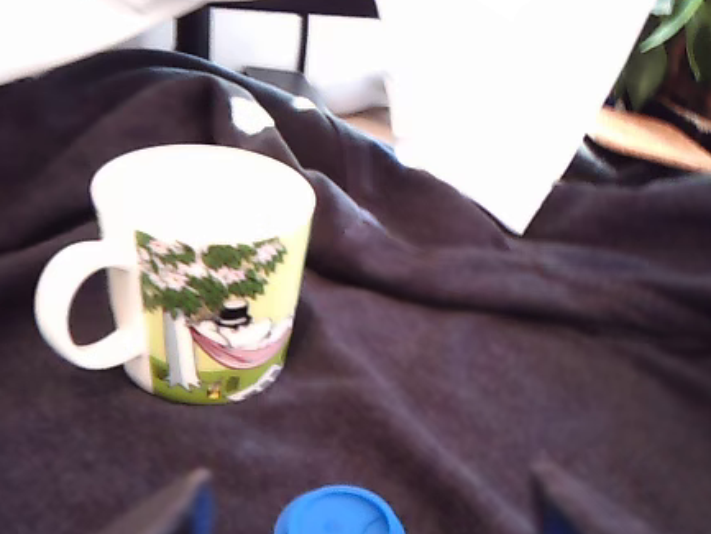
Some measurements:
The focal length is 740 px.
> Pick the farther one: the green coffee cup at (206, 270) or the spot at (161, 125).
The spot at (161, 125) is further away.
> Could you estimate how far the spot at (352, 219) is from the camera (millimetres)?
That's 397 mm.
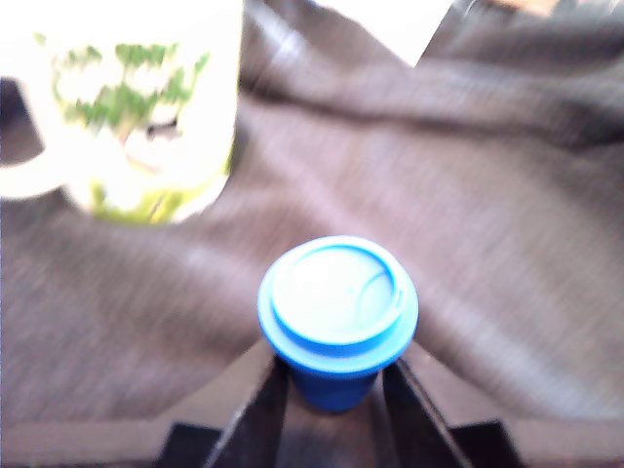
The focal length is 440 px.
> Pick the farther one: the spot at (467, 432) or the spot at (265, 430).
The spot at (265, 430) is further away.
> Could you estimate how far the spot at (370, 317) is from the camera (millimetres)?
That's 82 mm.
